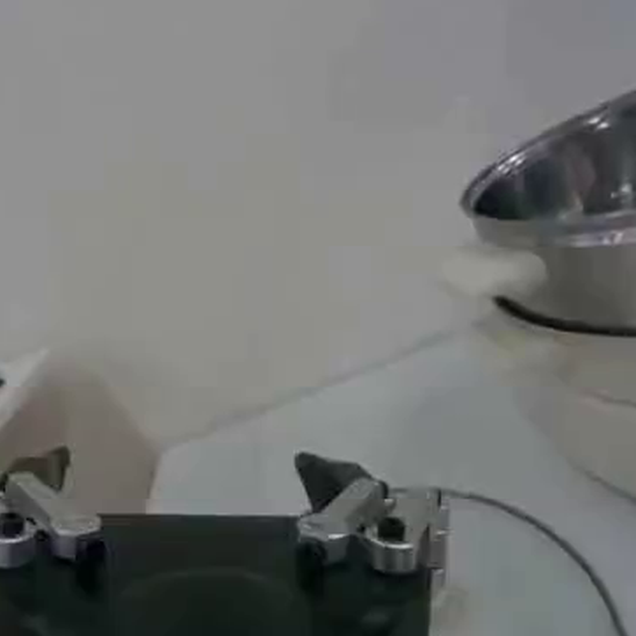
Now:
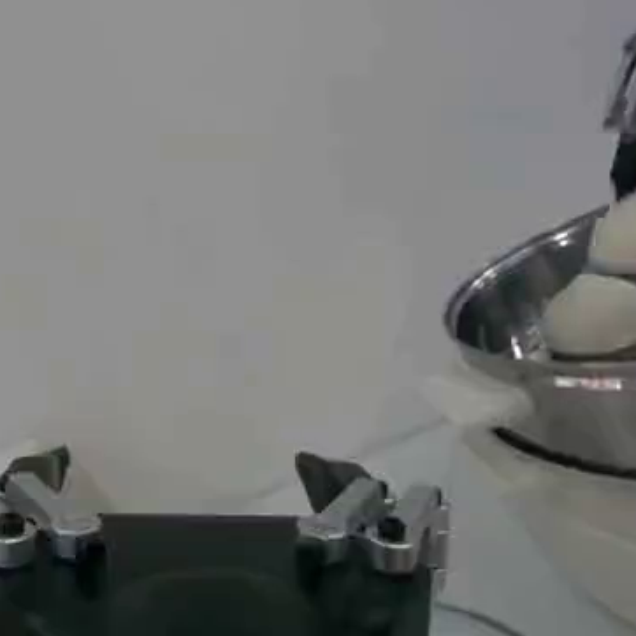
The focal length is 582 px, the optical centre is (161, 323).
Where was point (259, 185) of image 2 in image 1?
[275, 84]
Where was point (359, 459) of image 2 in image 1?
[371, 369]
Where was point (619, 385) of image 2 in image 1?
[633, 237]
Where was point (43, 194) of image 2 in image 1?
[54, 96]
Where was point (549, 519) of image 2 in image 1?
[555, 395]
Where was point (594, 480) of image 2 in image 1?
[602, 343]
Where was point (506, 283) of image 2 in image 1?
[534, 173]
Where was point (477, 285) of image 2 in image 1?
[501, 169]
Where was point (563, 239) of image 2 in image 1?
[599, 122]
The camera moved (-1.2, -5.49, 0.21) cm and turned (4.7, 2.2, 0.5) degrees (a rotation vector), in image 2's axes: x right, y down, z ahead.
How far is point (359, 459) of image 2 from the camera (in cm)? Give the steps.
In image 1: (371, 369)
Lens distortion: small
Corrected for the turn = (371, 369) rotated by (-4.7, -2.2, -0.5) degrees = (349, 415)
Shift in y = 415 - 459 = -44 px
Pixels from centre = 415 - 323 = 92 px
Depth = (focal length * move down - pixels from centre * move ahead) / shift = (582 * (-5.49) - 92 * 0.21) / (-44) = (-3195.18 - 19.32) / (-44) = -3214.5 / (-44) = 73.1 cm
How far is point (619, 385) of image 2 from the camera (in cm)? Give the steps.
In image 1: (633, 237)
Lens distortion: too large to triangulate
Depth ≈ 30.6 cm
